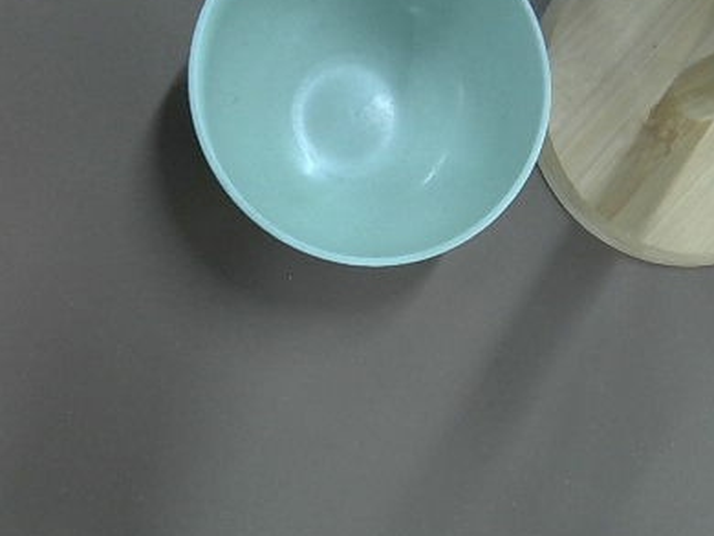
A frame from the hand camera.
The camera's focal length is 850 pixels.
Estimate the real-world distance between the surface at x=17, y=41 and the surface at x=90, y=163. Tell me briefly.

Estimated: 5.9 centimeters.

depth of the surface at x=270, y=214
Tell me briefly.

Maybe 31.2 centimeters.

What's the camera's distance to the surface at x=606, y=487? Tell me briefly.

The camera is 37.5 centimeters from the surface at x=606, y=487.

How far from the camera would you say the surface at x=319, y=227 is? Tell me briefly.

32.8 centimeters, roughly.

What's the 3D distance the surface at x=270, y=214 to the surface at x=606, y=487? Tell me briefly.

My estimate is 19.5 centimeters.

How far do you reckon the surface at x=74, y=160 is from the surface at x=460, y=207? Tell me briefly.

My estimate is 16.1 centimeters.

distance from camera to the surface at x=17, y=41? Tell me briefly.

35.0 centimeters or so.

